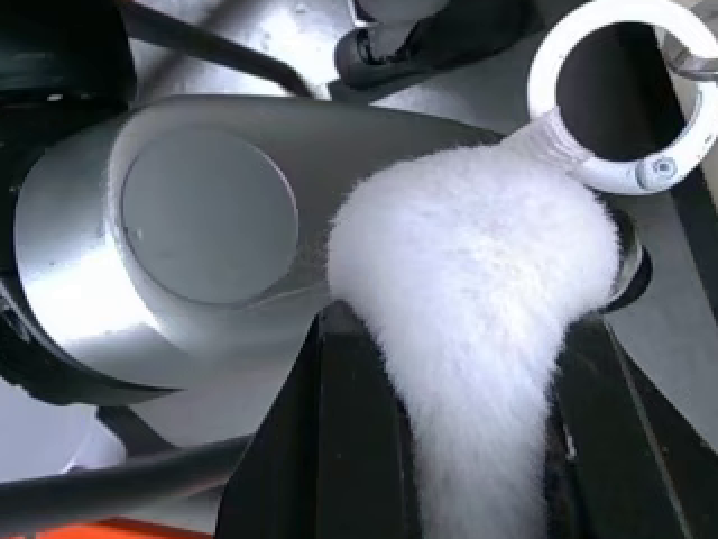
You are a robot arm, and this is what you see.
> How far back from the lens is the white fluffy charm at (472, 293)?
7.6 centimetres
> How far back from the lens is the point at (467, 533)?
6.8 centimetres
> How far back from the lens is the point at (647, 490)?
6.5 centimetres
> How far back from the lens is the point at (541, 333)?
7.6 centimetres
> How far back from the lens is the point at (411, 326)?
7.5 centimetres
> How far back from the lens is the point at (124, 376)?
24.1 centimetres
